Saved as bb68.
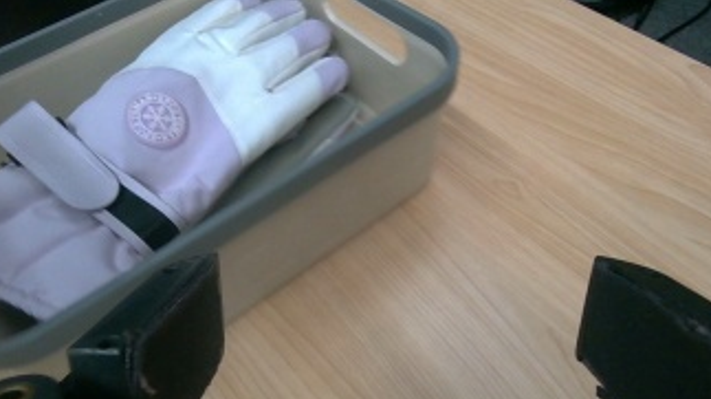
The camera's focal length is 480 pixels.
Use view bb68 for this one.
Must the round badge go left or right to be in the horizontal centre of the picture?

Right

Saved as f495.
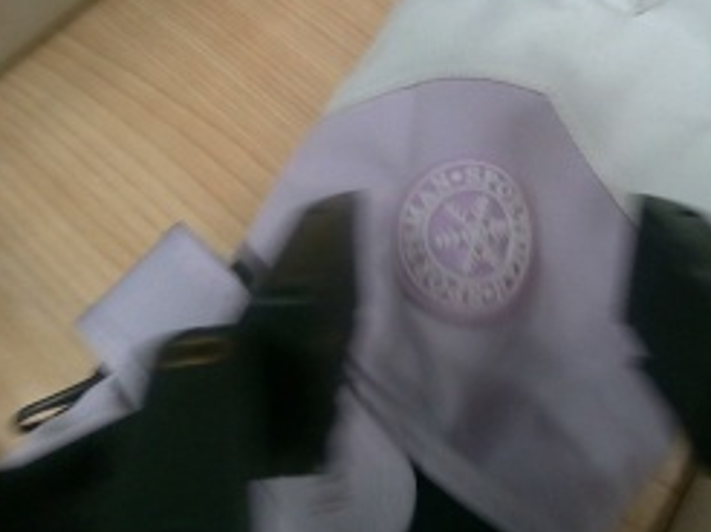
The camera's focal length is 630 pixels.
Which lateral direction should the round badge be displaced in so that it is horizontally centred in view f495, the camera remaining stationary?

Left

